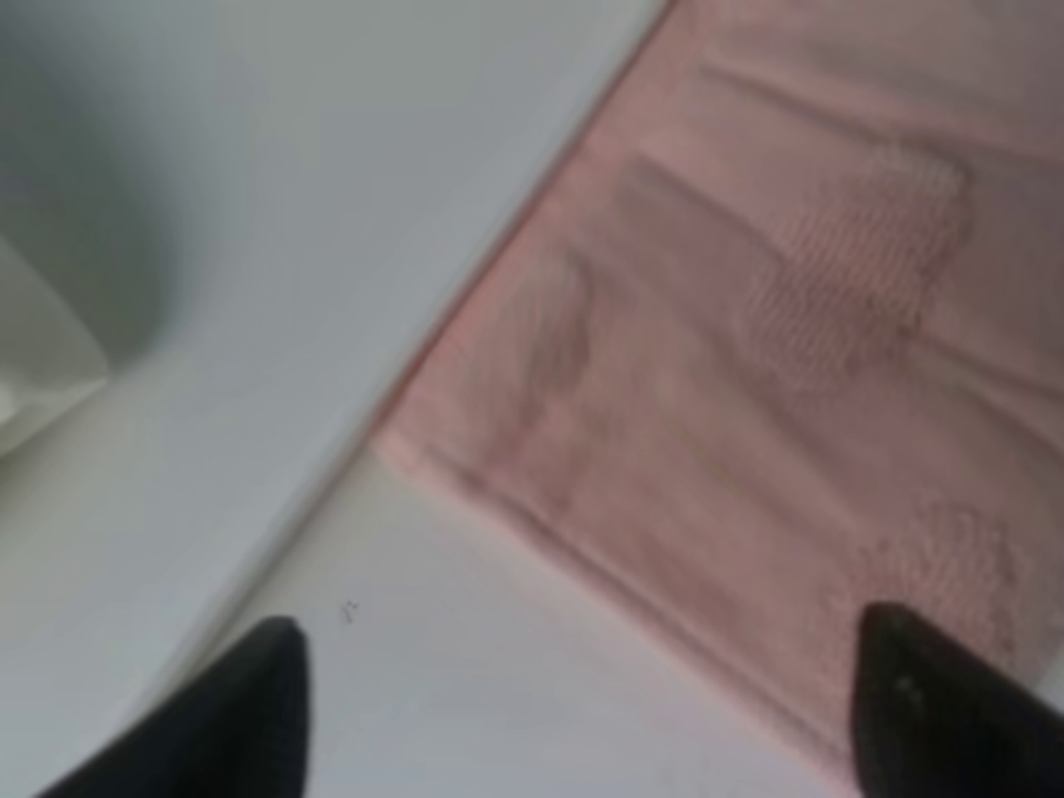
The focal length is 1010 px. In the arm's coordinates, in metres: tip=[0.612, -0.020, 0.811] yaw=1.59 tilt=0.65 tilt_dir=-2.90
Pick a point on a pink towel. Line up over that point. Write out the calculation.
Pink towel: pixel (752, 374)
Where the gripper would land: (623, 646)
Error right in the image ≈ 0.028 m
Error up in the image ≈ 0.053 m
Image right, in the arm's axes = (cos(yaw), sin(yaw)) = (cos(1.59), sin(1.59)) = (-0.019, 1.000)
Image up, in the arm's axes = (-sin(yaw), cos(yaw)) = (-1.000, -0.019)
Move = error right × image right + error up × image up = 0.028 × (-0.019, 1.000) + 0.053 × (-1.000, -0.019) = (-0.054, 0.027) m
Goal = tip + move = (0.612, -0.020) + (-0.054, 0.027) = (0.558, 0.007) m
Length of the move = √((-0.054)² + 0.027²) = 0.060 m
Already lined up (within 0.02 m)? 0.060 ≥ 0.02, so no
